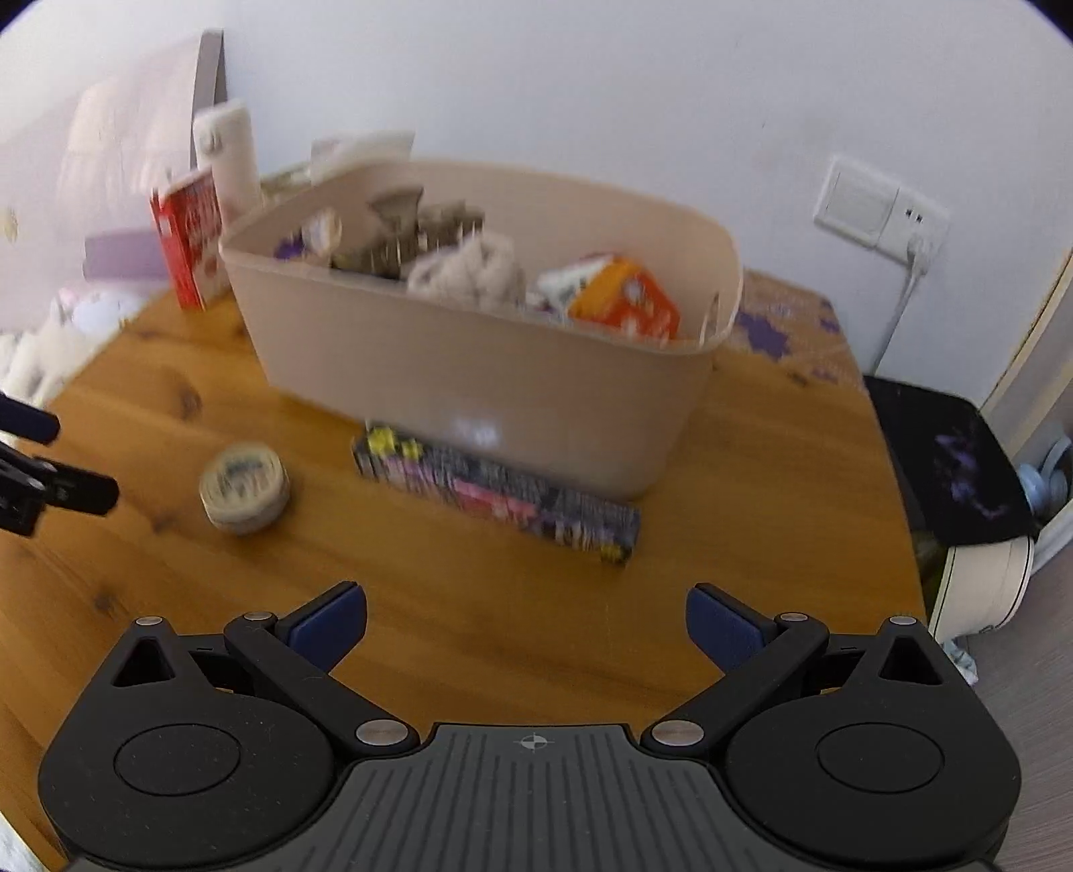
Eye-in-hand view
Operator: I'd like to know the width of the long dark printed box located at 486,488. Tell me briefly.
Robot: I'd say 28 millimetres.
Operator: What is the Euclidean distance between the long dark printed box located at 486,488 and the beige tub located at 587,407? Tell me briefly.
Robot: Around 64 millimetres, point to point.
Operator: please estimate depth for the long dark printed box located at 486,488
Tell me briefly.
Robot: Roughly 247 millimetres.
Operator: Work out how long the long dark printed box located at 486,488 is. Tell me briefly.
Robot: Around 158 millimetres, longest side.
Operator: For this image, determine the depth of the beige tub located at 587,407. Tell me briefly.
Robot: 224 millimetres or so.
